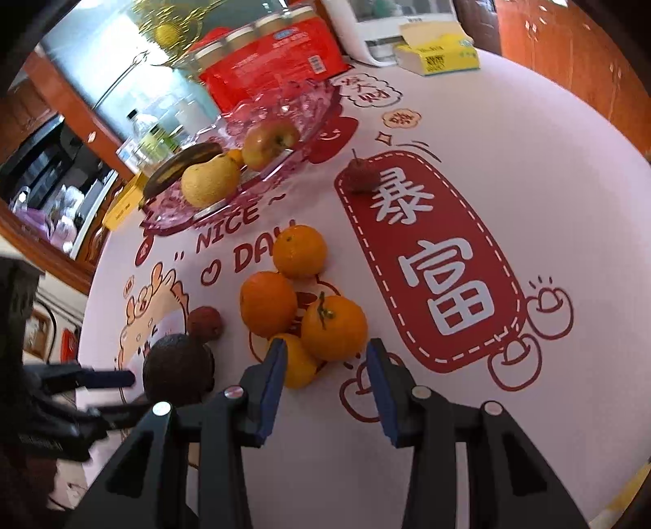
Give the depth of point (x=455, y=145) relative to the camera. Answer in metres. 0.205 m
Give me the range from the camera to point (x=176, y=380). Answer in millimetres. 150 mm
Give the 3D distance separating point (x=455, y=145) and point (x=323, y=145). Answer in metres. 0.158 m
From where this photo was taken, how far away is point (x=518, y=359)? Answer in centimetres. 11.4 cm
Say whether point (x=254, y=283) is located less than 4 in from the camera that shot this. nope
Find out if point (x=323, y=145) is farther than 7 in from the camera yep
